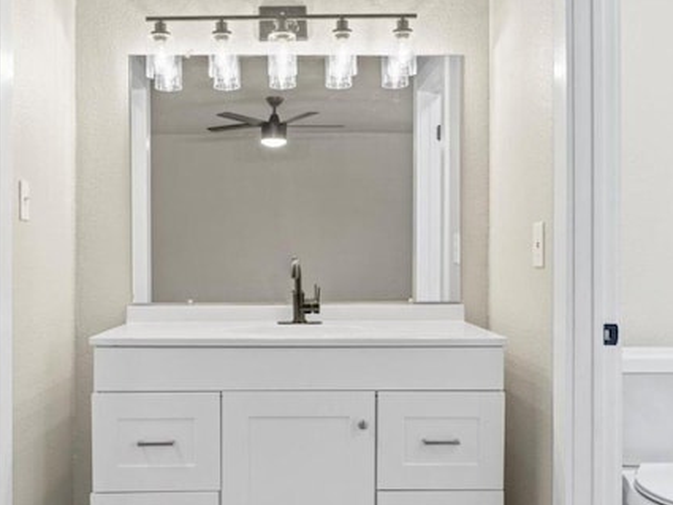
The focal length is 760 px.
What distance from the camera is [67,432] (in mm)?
2508

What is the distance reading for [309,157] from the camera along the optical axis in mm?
2660

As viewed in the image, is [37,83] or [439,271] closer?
[37,83]

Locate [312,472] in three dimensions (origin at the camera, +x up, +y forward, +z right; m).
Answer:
(-0.59, 2.02, -0.06)

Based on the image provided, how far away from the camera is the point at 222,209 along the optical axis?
103 inches

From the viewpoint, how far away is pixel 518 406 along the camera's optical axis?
2316 millimetres

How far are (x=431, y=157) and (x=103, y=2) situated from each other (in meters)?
1.25

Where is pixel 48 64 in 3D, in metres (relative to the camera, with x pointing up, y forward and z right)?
(0.57, 2.28, -0.87)

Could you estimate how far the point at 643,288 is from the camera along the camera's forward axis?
260 cm

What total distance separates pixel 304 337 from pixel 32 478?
0.89m

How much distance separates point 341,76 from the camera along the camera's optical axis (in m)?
2.66

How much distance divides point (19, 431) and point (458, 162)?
165 centimetres

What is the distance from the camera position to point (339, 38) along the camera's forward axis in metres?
2.66

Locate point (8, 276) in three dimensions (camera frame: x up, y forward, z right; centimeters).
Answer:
(-6, 189, -84)

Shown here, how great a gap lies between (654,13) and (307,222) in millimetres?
1361

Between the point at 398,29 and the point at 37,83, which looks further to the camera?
the point at 398,29

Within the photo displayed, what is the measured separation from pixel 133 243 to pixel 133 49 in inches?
26.3

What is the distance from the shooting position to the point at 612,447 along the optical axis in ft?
6.03

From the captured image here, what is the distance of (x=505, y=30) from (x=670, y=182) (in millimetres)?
761

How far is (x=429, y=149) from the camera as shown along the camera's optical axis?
8.77 feet

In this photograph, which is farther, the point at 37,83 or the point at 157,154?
the point at 157,154
